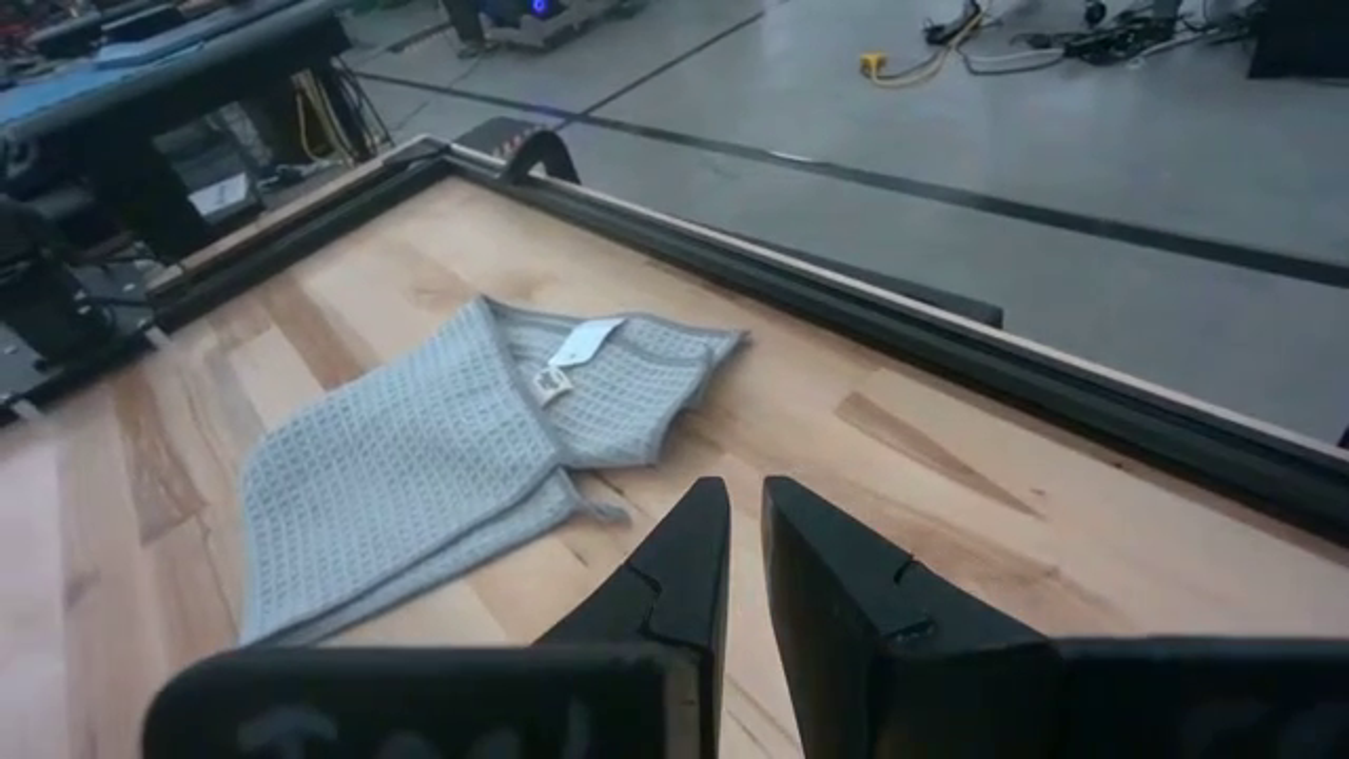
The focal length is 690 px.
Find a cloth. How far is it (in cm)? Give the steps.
Position in the image: (405, 481)
Edge pixels: (246, 533), (726, 331)
Size in the image = sqrt((726 - 246)^2 + (533 - 331)^2) = 521 px
Actual size ≈ 28.8 cm
Depth = focal length * actual size / size in the image = 690 * 28.8 / 521 = 38.1 cm
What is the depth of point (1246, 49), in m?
2.170
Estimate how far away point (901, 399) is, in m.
0.332
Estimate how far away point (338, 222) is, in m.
0.683
